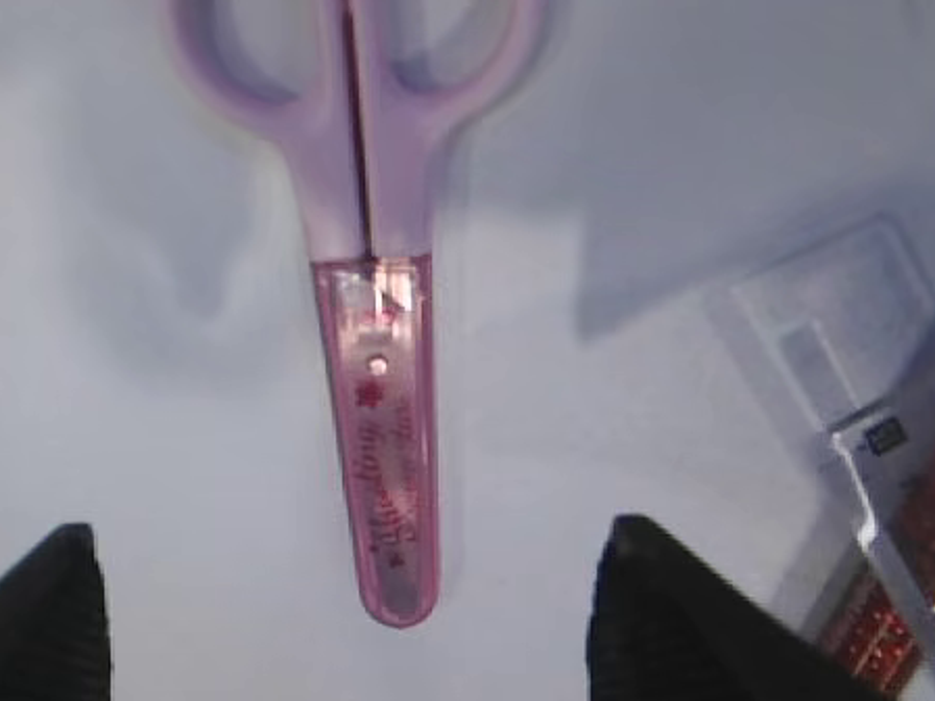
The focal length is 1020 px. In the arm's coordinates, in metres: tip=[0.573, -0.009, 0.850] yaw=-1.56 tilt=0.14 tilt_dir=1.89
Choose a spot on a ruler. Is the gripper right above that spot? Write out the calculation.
Ruler: pixel (892, 447)
Spot straight below the gripper: (377, 362)
Error right in the image ≈ 0.075 m
Error up in the image ≈ -0.004 m
Image right, in the arm's axes = (cos(yaw), sin(yaw)) = (cos(-1.56), sin(-1.56)) = (0.011, -1.000)
Image up, in the arm's axes = (-sin(yaw), cos(yaw)) = (1.000, 0.011)
Move = error right × image right + error up × image up = 0.075 × (0.011, -1.000) + (-0.004) × (1.000, 0.011) = (-0.003, -0.075) m
Target = tip + move = (0.573, -0.009) + (-0.003, -0.075) = (0.570, -0.084) m
Distance to move = √((-0.003)² + (-0.075)²) = 0.075 m
Lined up (within 0.02 m)? 0.075 ≥ 0.02, so no
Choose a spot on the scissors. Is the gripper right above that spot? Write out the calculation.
Scissors: pixel (364, 209)
Spot straight below the gripper: (377, 362)
Error right in the image ≈ -0.003 m
Error up in the image ≈ 0.024 m
Image right, in the arm's axes = (cos(yaw), sin(yaw)) = (cos(-1.56), sin(-1.56)) = (0.011, -1.000)
Image up, in the arm's axes = (-sin(yaw), cos(yaw)) = (1.000, 0.011)
Move = error right × image right + error up × image up = -0.003 × (0.011, -1.000) + 0.024 × (1.000, 0.011) = (0.024, 0.003) m
Target = tip + move = (0.573, -0.009) + (0.024, 0.003) = (0.597, -0.006) m
Distance to move = √(0.024² + 0.003²) = 0.024 m
Lined up (within 0.02 m)? 0.024 ≥ 0.02, so no
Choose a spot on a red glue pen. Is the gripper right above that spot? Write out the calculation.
Red glue pen: pixel (879, 639)
Spot straight below the gripper: (377, 362)
Error right in the image ≈ 0.084 m
Error up in the image ≈ -0.041 m
Image right, in the arm's axes = (cos(yaw), sin(yaw)) = (cos(-1.56), sin(-1.56)) = (0.011, -1.000)
Image up, in the arm's axes = (-sin(yaw), cos(yaw)) = (1.000, 0.011)
Move = error right × image right + error up × image up = 0.084 × (0.011, -1.000) + (-0.041) × (1.000, 0.011) = (-0.040, -0.084) m
Target = tip + move = (0.573, -0.009) + (-0.040, -0.084) = (0.533, -0.093) m
Distance to move = √((-0.040)² + (-0.084)²) = 0.093 m
Lined up (within 0.02 m)? 0.093 ≥ 0.02, so no
